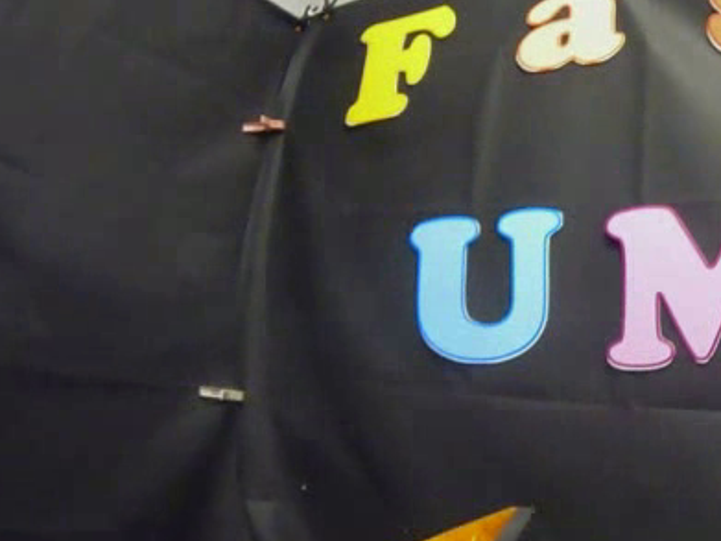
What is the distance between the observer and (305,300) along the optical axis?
57.18 inches

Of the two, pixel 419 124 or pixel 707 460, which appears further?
pixel 419 124

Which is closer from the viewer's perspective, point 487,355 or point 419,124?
point 487,355

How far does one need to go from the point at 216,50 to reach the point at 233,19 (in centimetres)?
15.4

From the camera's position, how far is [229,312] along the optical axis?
156.5cm

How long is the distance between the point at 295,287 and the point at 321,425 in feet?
1.221

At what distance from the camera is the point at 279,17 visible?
188.6 centimetres

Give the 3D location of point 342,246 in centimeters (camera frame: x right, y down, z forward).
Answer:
(-4.5, -6.1, 141.6)

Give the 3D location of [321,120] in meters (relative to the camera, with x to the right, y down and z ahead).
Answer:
(-0.134, -0.445, 1.627)

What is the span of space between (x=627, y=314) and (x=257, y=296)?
965 mm

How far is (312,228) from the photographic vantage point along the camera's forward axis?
1507 millimetres

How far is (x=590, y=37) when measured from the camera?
115.1cm

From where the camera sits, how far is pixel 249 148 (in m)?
1.724

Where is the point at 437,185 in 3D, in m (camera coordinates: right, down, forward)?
(0.160, -0.202, 1.276)

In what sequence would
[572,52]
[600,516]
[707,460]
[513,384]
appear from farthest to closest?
1. [572,52]
2. [513,384]
3. [600,516]
4. [707,460]

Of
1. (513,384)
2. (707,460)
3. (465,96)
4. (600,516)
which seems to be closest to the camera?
(707,460)

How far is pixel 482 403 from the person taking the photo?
1.068 meters

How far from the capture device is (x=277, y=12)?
1.880 meters

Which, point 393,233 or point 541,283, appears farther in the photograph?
point 393,233

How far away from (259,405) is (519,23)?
47.17 inches

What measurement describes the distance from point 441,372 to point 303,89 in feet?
3.496

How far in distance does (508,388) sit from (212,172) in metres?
1.038

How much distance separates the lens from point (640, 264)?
3.043ft
